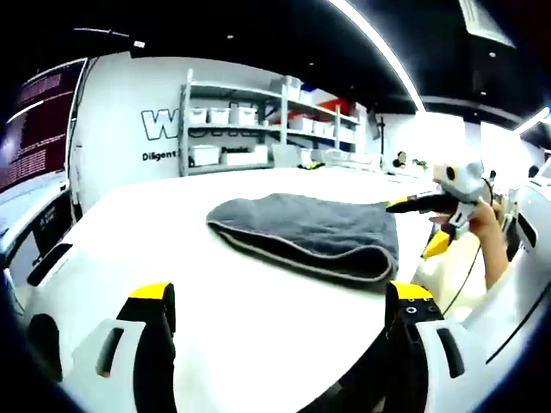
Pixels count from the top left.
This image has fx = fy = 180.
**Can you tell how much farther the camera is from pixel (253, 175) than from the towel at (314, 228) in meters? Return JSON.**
{"answer_m": 0.79}

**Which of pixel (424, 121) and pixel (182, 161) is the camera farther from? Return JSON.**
{"answer": "pixel (424, 121)"}

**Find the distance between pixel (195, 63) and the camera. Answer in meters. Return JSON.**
{"answer_m": 2.06}

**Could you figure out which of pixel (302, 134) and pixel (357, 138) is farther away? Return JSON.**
{"answer": "pixel (357, 138)"}

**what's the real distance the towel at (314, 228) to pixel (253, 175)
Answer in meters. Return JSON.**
{"answer_m": 0.85}

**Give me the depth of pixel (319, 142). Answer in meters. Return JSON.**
{"answer_m": 4.25}

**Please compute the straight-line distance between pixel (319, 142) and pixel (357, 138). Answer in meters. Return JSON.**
{"answer_m": 1.26}

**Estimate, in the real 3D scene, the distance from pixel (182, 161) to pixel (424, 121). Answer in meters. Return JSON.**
{"answer_m": 6.92}

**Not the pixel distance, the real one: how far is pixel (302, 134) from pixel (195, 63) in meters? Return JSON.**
{"answer_m": 2.47}

